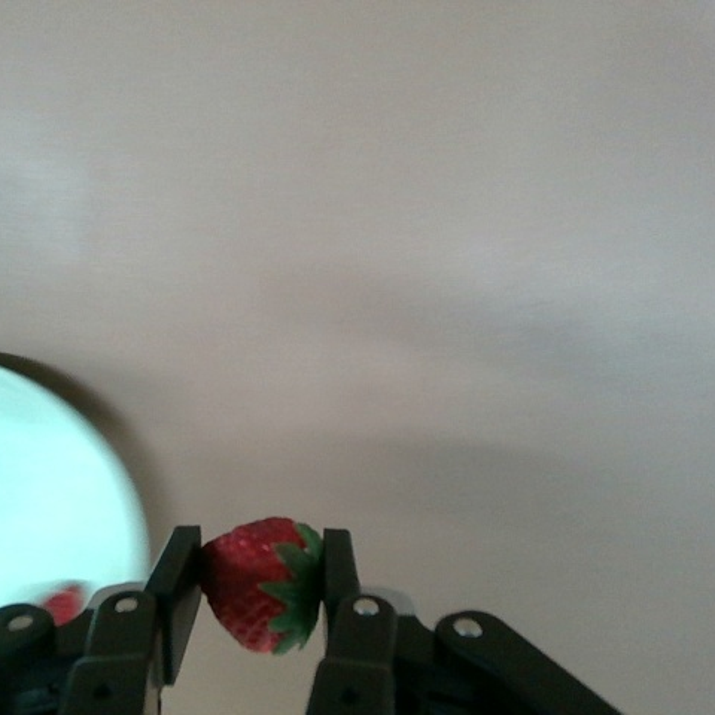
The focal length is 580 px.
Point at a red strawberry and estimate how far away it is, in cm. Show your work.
Pixel: (259, 584)
Edges: (258, 651), (262, 520)
Size in the image = sqrt((262 - 258)**2 + (651 - 520)**2) = 131 px
True size ~ 3.0 cm
Depth = focal length * true size / size in the image = 580 * 3.0 / 131 = 13.3 cm
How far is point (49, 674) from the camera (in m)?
0.10
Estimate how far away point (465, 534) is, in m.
0.32
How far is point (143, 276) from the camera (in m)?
0.29
